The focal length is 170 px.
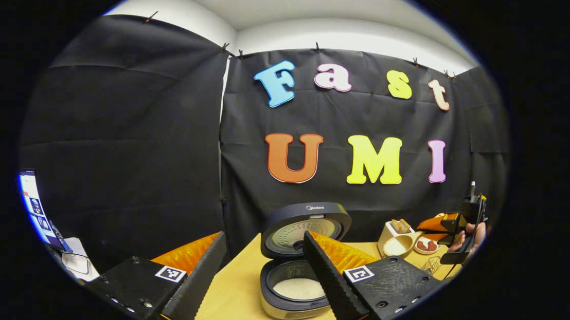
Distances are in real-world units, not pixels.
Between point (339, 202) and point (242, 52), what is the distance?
4.366 ft

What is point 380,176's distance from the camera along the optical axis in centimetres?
80.8

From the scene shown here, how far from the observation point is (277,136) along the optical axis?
3.060 feet

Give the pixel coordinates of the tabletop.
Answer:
(235, 300)

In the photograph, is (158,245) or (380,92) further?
(380,92)

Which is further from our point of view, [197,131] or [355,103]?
[355,103]

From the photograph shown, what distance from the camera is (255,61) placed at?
0.928 m

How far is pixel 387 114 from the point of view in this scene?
80.3 centimetres

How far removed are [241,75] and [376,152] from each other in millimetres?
1014

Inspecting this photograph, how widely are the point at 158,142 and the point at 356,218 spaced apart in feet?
3.615

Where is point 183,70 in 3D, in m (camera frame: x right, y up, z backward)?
(-0.516, 0.549, -0.617)

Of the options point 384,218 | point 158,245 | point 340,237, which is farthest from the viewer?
point 384,218

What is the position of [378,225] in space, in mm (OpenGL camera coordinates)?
(549, -422, -765)

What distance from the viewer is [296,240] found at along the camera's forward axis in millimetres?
386

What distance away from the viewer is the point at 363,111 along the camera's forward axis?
0.843m

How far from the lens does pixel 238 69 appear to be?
3.105ft

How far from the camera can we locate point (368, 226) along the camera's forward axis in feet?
2.565

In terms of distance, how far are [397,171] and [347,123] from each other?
0.435 metres
